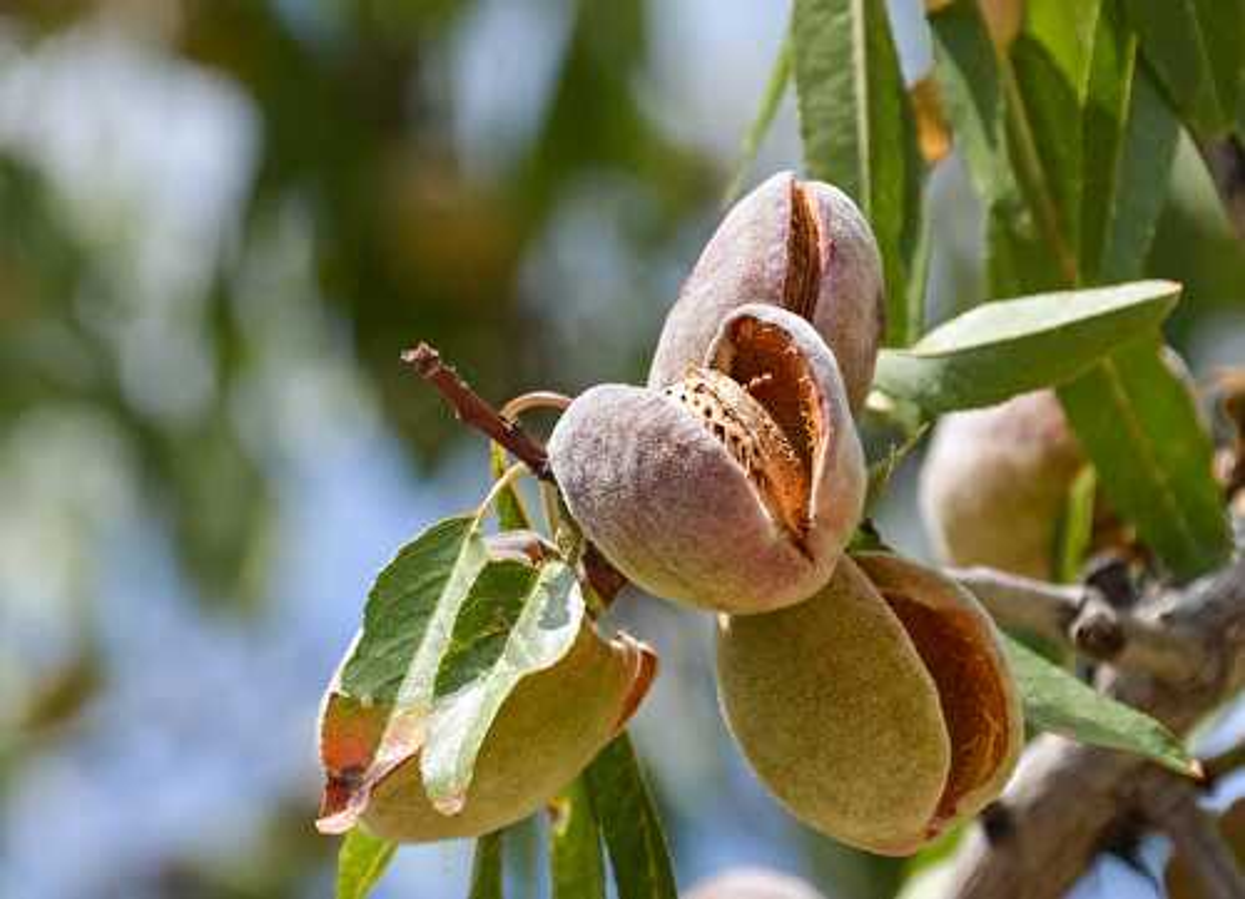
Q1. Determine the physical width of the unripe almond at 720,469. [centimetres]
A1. Approximately 2.8 centimetres.

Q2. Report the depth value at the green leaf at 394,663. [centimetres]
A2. Estimated at 42.3 centimetres.

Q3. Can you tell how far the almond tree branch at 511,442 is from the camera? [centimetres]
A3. The depth is 43.4 centimetres.

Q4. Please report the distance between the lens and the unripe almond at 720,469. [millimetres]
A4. Depth: 400 millimetres.

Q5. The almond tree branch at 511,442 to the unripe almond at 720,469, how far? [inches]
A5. 1.6 inches or so.

